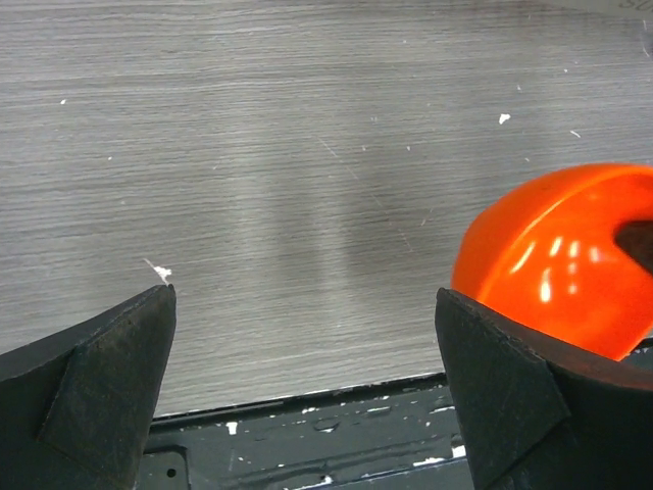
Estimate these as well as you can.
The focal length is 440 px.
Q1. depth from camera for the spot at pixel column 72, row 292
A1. It's about 28 cm away.

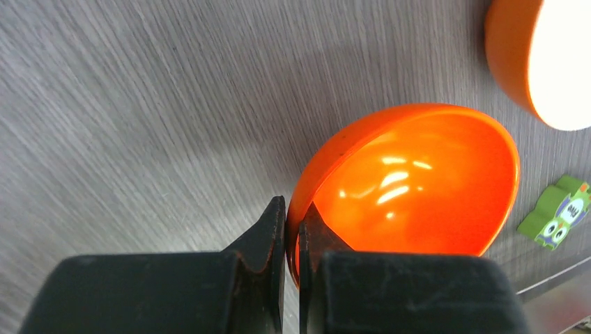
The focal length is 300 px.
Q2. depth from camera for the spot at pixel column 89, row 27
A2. It's about 13 cm away.

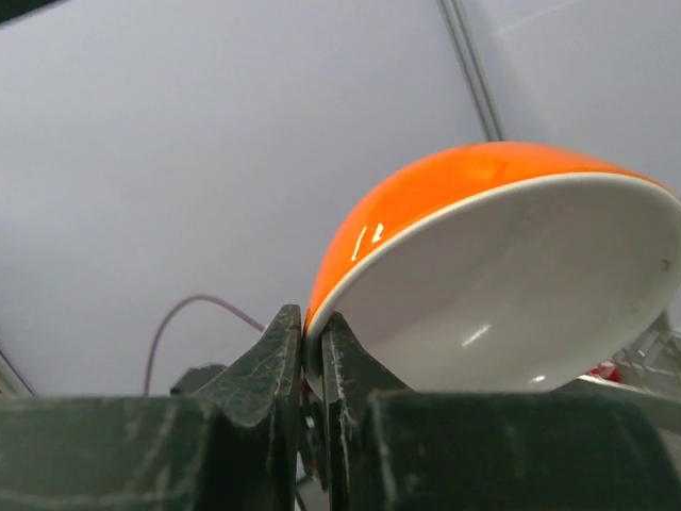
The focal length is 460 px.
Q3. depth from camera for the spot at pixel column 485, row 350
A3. It's about 19 cm away.

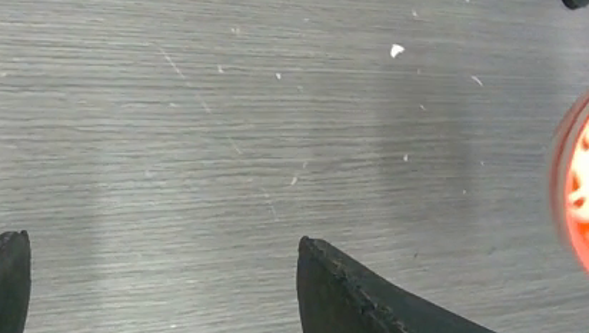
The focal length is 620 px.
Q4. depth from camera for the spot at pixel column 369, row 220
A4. It's about 36 cm away.

